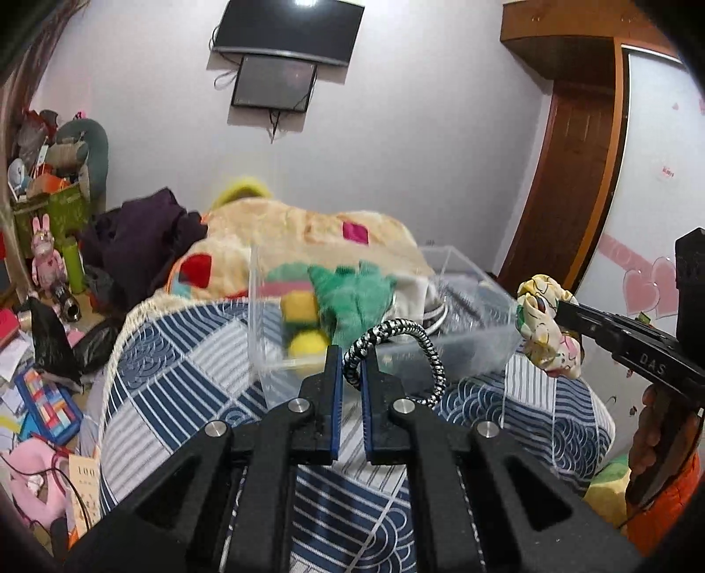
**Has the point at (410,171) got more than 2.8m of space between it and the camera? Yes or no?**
no

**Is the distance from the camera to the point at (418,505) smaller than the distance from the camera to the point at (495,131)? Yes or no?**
yes

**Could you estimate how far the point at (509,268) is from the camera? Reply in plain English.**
About 2.16m from the camera.

